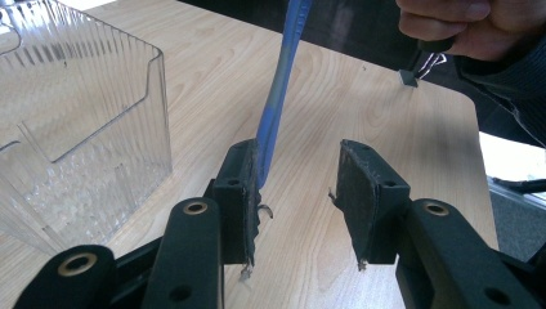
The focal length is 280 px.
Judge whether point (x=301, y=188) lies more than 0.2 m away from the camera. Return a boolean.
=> True
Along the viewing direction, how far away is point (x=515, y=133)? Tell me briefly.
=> I'd estimate 1.062 m.
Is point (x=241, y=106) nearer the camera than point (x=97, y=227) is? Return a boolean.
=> False
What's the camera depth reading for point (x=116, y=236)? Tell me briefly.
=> I'd estimate 0.194 m.
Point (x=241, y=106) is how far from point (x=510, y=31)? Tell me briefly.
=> roughly 0.237 m
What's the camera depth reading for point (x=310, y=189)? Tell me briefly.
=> Estimated at 0.247 m.
